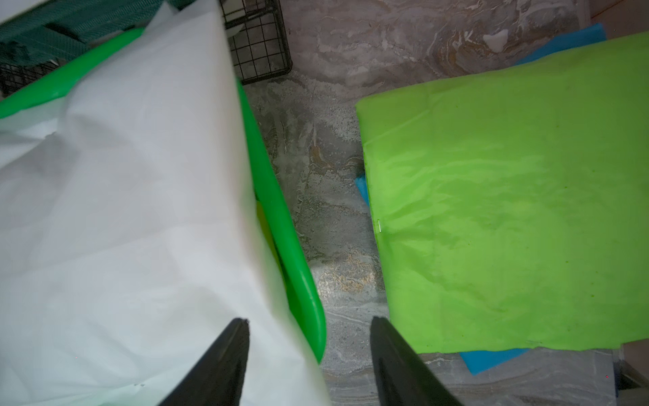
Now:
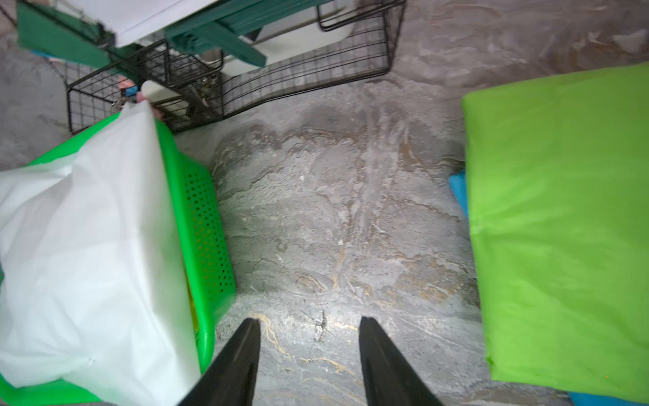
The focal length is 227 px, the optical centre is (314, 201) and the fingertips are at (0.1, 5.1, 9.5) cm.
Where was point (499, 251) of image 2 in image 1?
[396, 247]
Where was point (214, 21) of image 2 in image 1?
[43, 26]
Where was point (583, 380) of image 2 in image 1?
[460, 342]
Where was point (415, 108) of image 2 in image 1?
[321, 109]
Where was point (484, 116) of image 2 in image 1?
[375, 123]
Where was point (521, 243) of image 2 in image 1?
[411, 239]
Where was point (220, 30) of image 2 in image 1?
[56, 37]
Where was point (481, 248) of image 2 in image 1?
[383, 246]
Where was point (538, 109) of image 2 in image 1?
[418, 118]
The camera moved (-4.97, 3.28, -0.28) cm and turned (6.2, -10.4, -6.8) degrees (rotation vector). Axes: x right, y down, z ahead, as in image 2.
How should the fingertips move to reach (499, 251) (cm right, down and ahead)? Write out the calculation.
Match in image 1: (396, 247)
Lens distortion: small
With the camera's turn undone = (396, 247) rotated by (-6.2, 10.4, 6.8) degrees = (441, 292)
Parallax in x = 441 - 499 = -58 px
Pixels from centre = 441 - 314 = 127 px
Depth = (focal length * move right - pixels from centre * move ahead) / parallax = (227 * (-4.97) - 127 * (-0.28)) / (-58) = (-1128.19 - (-35.56)) / (-58) = -1092.63 / (-58) = 18.8 cm
Right of the camera ≈ 15.4 cm
Down from the camera ≈ 3.9 cm
Offset = (right, down, depth) - fingertips = (15.4, 3.9, 18.8) - (0.1, 5.1, 9.5) = (15.3, -1.2, 9.3) cm
Between the fingers? no
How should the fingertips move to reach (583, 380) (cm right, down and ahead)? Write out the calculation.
Match in image 1: (460, 342)
Lens distortion: small
With the camera's turn undone = (460, 342) rotated by (-6.2, 10.4, 6.8) degrees = (519, 429)
Parallax in x = 519 - 583 = -64 px
Pixels from centre = 519 - 314 = 205 px
Depth = (focal length * move right - pixels from centre * move ahead) / parallax = (227 * (-4.97) - 205 * (-0.28)) / (-64) = (-1128.19 - (-57.4)) / (-64) = -1070.79 / (-64) = 16.7 cm
Right of the camera ≈ 19.8 cm
Down from the camera ≈ 12.3 cm
Offset = (right, down, depth) - fingertips = (19.8, 12.3, 16.7) - (0.1, 5.1, 9.5) = (19.7, 7.2, 7.2) cm
Between the fingers? no
